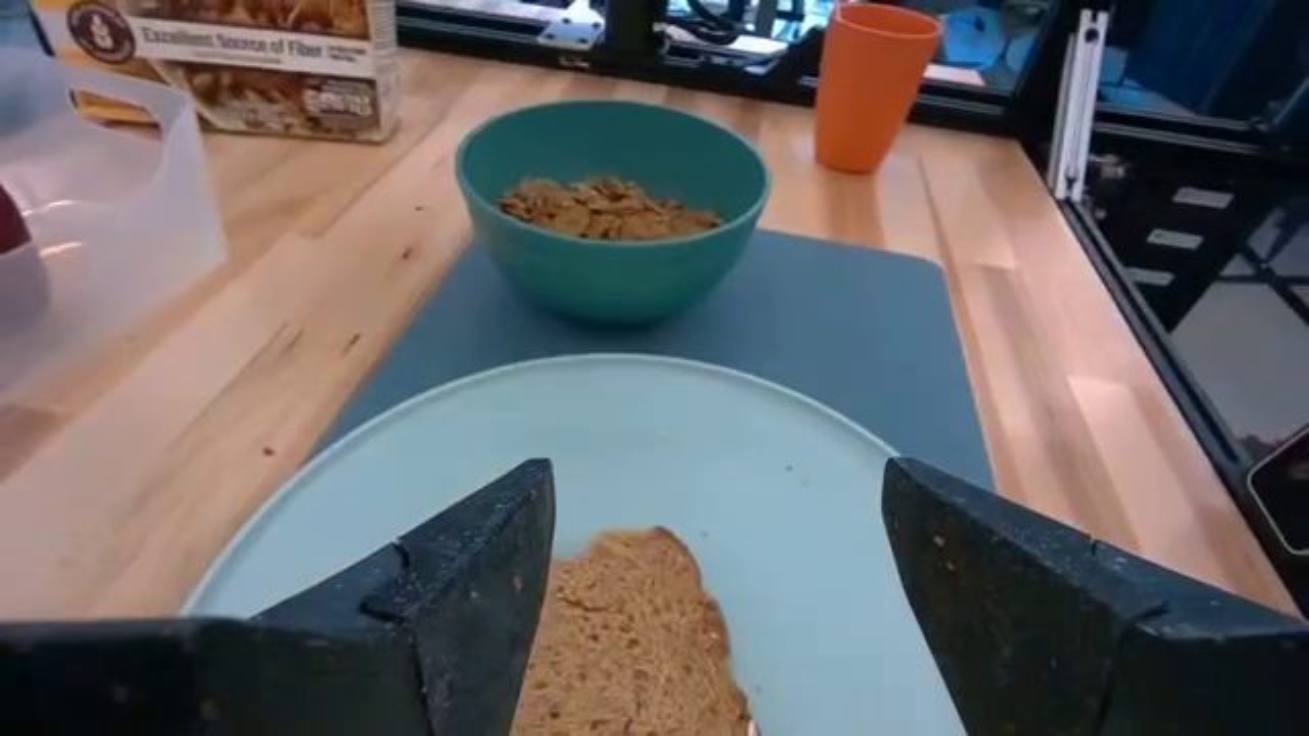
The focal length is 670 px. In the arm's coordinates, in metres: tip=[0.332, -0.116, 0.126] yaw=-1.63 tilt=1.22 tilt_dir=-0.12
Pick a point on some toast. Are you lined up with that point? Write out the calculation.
Toast: at (622, 634)
Where the gripper would land if it went straight down: below the picture
Error right in the picture ≈ -0.007 m
Error up in the picture ≈ 0.032 m
Picture right, in the arm's axes = (cos(yaw), sin(yaw)) = (cos(-1.63), sin(-1.63)) = (-0.059, -0.998)
Picture up, in the arm's axes = (-sin(yaw), cos(yaw)) = (0.998, -0.059)
Move = error right × picture right + error up × picture up = -0.007 × (-0.059, -0.998) + 0.032 × (0.998, -0.059) = (0.032, 0.005) m
New position = tip + move = (0.332, -0.116) + (0.032, 0.005) = (0.364, -0.111) m
Distance to move = √(0.032² + 0.005²) = 0.032 m
Lined up (within 0.02 m)? 0.032 ≥ 0.02, so no
